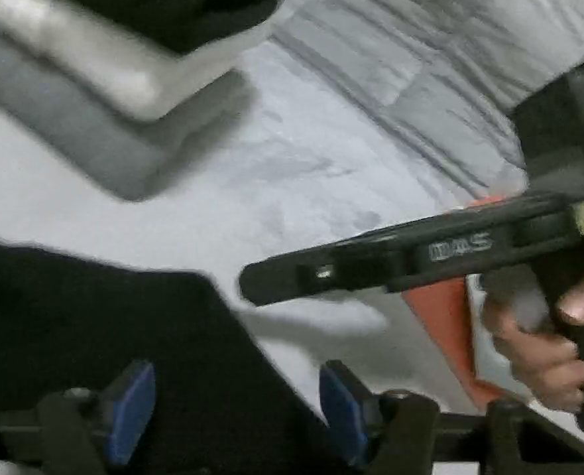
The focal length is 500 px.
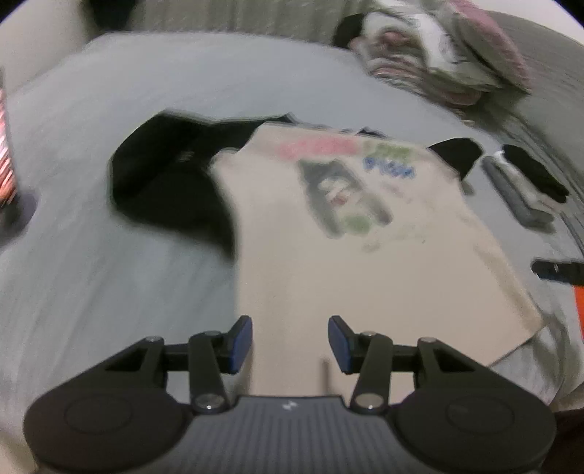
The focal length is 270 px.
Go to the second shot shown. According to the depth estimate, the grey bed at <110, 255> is 7.9 inches from the camera.
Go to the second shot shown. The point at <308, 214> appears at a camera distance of 10.9 inches.
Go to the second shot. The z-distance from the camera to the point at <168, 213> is 9.1 inches.
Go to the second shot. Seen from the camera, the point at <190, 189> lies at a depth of 9.9 inches.
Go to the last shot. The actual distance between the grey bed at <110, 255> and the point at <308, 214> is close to 7.6 inches.
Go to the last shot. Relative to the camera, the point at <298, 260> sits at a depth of 9.4 inches.
